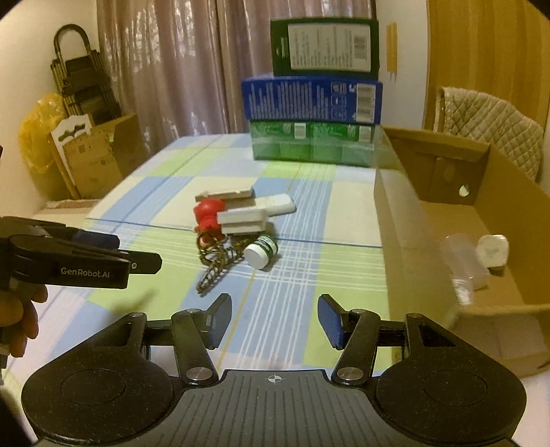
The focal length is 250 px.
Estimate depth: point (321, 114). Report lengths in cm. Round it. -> Approximately 46 cm.
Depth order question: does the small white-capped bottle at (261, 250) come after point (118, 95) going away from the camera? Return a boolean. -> false
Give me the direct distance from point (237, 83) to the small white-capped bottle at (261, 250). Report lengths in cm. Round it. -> I'd say 135 cm.
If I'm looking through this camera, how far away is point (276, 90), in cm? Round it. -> Estimated at 45 cm.
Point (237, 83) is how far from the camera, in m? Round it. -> Depth: 1.29 m.
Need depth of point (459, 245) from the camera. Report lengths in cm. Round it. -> It's roughly 27 cm from the lens.
